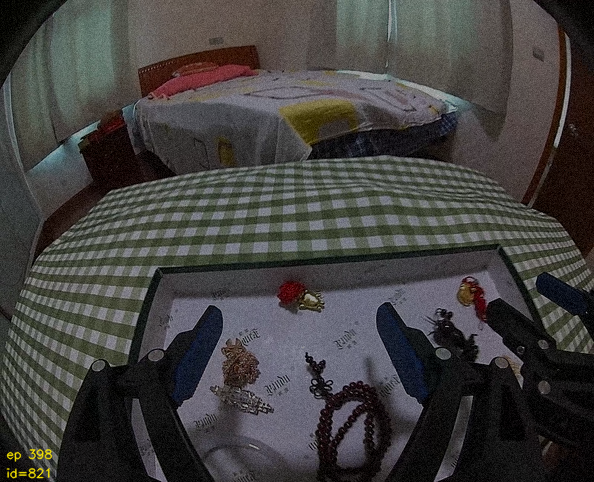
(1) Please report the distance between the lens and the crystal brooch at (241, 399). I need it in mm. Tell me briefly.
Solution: It's about 124mm away.
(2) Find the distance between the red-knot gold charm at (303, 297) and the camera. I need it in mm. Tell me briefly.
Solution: It's about 177mm away.
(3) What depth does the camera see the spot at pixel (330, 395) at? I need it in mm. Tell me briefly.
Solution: I'd estimate 123mm.
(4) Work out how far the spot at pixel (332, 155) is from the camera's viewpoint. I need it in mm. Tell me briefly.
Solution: Somewhere near 497mm.
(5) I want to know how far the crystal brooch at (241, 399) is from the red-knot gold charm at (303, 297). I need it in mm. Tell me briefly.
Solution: About 92mm apart.
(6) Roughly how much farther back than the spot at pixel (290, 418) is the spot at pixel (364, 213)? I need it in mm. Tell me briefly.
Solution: Just about 131mm.
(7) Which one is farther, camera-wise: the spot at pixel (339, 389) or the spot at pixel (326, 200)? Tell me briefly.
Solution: the spot at pixel (326, 200)
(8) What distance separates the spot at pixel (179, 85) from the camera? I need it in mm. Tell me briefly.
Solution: Estimated at 1275mm.
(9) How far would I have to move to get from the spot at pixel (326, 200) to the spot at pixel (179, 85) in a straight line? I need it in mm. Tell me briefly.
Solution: It's about 1881mm.
